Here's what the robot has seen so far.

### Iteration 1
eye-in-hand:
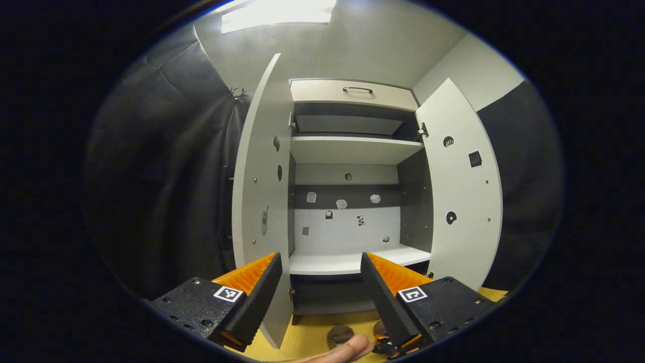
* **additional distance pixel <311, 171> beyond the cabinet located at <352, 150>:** 13 cm
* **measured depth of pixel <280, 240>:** 33 cm
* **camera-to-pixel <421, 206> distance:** 51 cm

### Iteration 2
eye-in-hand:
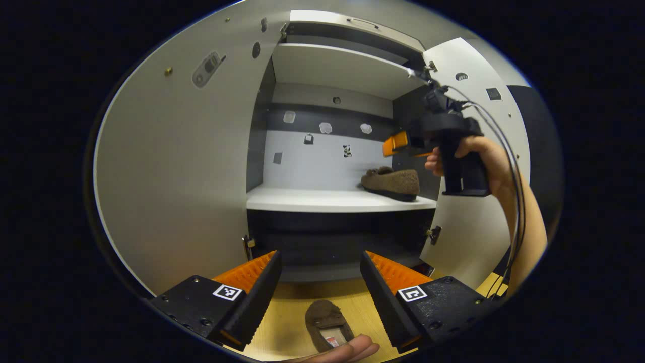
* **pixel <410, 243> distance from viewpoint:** 41 cm
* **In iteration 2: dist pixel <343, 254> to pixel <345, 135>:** 44 cm

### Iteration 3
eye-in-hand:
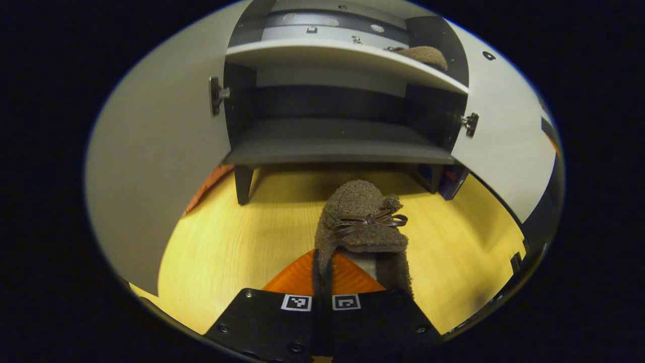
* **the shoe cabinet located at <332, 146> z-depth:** 25 cm

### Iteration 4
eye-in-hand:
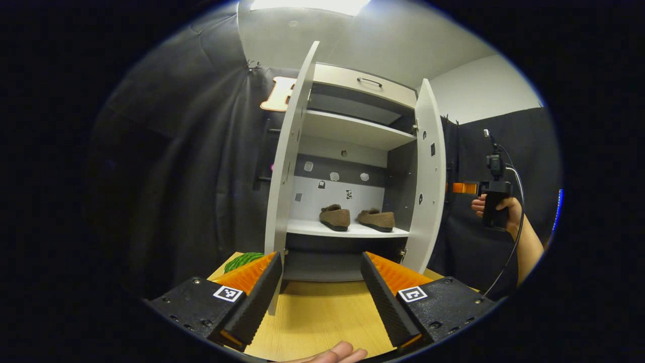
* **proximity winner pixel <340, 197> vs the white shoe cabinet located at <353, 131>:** The white shoe cabinet located at <353, 131>

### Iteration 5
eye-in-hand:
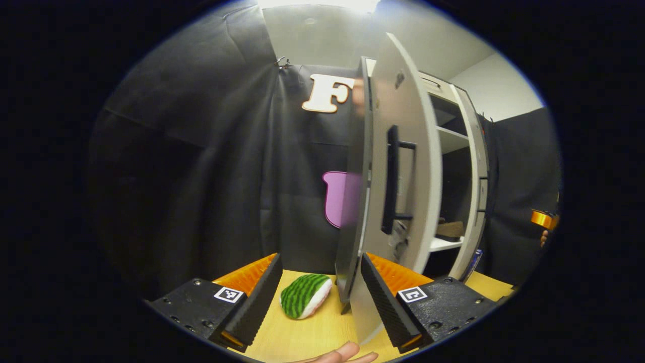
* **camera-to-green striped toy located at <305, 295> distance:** 42 cm
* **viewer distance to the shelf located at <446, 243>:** 39 cm
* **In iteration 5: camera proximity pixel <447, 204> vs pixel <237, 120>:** Pixel <237, 120>
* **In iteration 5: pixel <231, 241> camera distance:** 46 cm
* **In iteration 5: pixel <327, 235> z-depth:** 76 cm
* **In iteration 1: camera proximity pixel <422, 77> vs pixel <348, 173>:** Pixel <348, 173>
